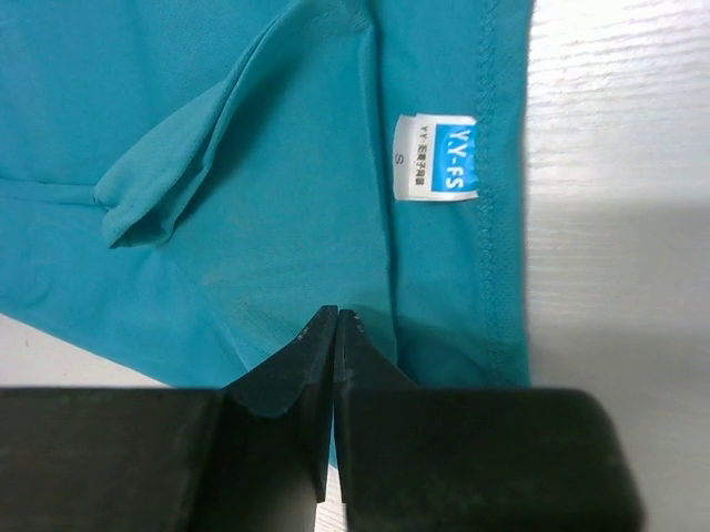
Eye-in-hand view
1. my fingertips and the teal fabric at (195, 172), less than 40 mm apart? Reply YES or NO.
NO
